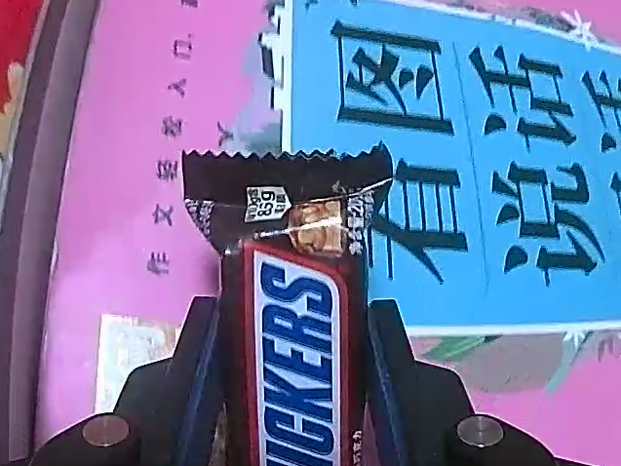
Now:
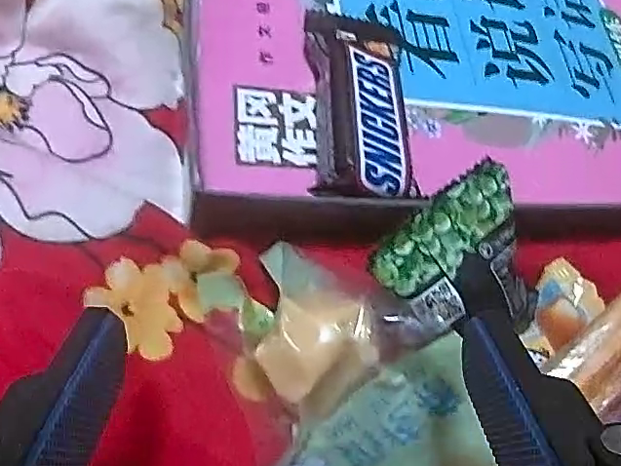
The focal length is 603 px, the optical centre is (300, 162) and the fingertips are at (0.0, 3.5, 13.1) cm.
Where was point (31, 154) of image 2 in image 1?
out of view
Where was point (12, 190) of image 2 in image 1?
out of view
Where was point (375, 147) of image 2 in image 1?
[287, 452]
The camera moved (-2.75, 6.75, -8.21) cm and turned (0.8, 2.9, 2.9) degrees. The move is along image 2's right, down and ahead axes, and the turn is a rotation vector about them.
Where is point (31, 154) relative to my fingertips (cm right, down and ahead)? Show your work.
Same point in image 1: out of view, so can't triangulate
Depth by eye ≈ 16.6 cm
Right of the camera ≈ -8.0 cm
Down from the camera ≈ -0.2 cm
From the fingertips = (right, down, depth) − fingertips = (-8.0, -0.2, 16.6) − (0.0, 3.5, 13.1) = (-8.0, -3.7, 3.5) cm
Between the fingers? no
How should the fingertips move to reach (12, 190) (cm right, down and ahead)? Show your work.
Same point in image 1: out of view, so can't triangulate
Depth by eye ≈ 15.7 cm
Right of the camera ≈ -8.2 cm
Down from the camera ≈ 0.8 cm
From the fingertips = (right, down, depth) − fingertips = (-8.2, 0.8, 15.7) − (0.0, 3.5, 13.1) = (-8.2, -2.7, 2.6) cm
Between the fingers? no
